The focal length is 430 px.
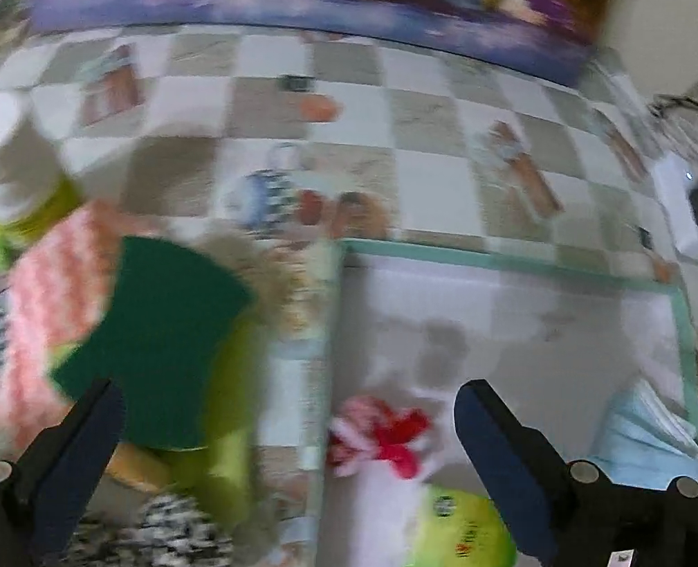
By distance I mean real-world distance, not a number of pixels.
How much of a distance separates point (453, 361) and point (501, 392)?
0.038m

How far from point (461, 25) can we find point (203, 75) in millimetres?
248

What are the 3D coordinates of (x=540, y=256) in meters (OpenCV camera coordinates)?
(0.142, -0.018, 0.291)

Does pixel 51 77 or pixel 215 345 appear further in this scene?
pixel 51 77

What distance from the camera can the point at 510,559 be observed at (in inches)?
7.14

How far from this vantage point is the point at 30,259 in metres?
0.183

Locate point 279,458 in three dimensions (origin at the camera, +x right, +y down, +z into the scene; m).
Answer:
(-0.034, 0.092, 0.207)

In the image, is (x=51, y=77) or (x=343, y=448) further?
(x=51, y=77)

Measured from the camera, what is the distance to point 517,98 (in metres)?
0.361

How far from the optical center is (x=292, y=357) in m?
0.230

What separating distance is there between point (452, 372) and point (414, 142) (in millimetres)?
170

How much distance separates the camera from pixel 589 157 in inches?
13.75

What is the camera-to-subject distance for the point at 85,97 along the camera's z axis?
27.2 cm

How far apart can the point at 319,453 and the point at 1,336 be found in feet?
0.663

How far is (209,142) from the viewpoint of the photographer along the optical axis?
274mm

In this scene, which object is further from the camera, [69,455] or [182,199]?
[182,199]

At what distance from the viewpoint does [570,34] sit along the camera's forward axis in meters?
0.349

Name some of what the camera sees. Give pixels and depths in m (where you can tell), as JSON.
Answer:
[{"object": "green tissue pack", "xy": [463, 537], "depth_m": 0.182}, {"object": "pink cloth", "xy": [47, 316], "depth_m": 0.180}, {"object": "green sponge", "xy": [158, 336], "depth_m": 0.178}, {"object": "blue face mask", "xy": [643, 442]}]
